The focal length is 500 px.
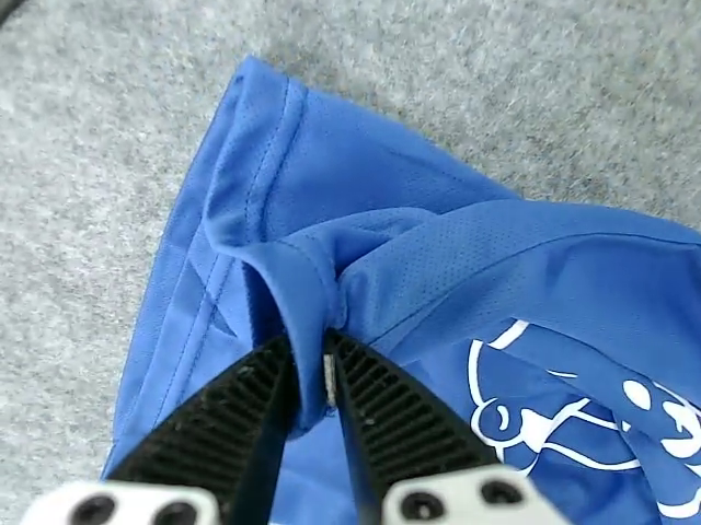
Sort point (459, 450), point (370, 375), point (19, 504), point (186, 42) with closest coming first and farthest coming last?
point (459, 450) < point (370, 375) < point (186, 42) < point (19, 504)

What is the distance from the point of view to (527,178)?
0.17 metres

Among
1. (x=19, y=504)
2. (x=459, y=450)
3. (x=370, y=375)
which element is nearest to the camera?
(x=459, y=450)

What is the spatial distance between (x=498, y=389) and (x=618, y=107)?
0.10 m

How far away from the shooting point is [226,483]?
81 mm

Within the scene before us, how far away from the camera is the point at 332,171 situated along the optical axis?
0.527 ft

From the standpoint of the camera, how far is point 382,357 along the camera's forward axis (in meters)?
0.12

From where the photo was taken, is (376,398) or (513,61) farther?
(513,61)

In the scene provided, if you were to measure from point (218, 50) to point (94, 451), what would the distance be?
18.5 centimetres

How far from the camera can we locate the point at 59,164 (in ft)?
0.57

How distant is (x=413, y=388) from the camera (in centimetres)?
10.4

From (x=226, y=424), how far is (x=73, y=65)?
5.11 inches

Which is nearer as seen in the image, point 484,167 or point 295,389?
point 295,389

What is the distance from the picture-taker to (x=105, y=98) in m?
0.16

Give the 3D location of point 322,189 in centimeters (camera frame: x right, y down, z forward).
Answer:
(-0.5, -2.2, 16.3)

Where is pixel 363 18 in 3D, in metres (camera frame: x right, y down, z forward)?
(0.008, -0.073, 0.153)

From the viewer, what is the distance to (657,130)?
6.57 inches

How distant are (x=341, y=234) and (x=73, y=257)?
4.14 inches

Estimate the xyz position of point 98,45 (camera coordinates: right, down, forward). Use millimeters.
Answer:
(-75, -66, 157)

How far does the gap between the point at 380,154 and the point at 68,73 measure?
0.10 meters

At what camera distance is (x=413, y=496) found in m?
0.07

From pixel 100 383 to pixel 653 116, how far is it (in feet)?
0.76

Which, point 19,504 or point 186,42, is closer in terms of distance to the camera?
point 186,42
